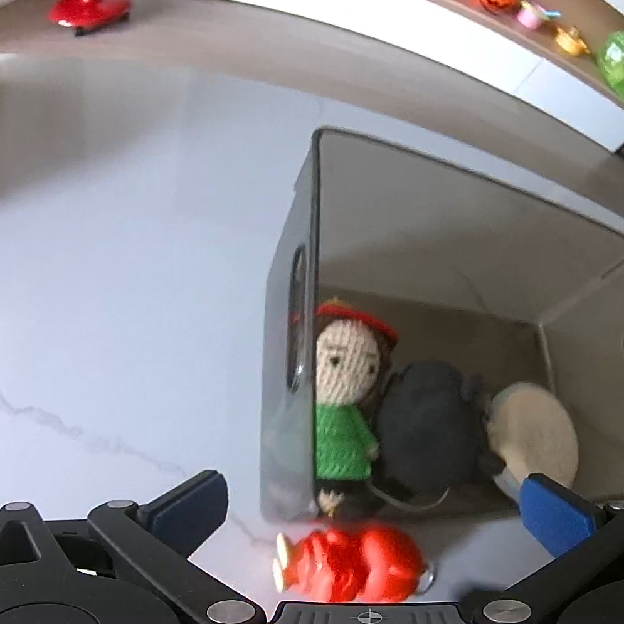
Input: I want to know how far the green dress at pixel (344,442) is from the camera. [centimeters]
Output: 28.3 centimeters
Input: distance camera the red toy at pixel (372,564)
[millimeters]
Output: 266 millimeters
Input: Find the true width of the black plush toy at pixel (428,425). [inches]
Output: 2.8 inches
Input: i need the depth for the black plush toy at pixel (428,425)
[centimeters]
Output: 29.3 centimeters
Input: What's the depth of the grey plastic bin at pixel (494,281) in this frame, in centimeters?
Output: 39.6 centimeters
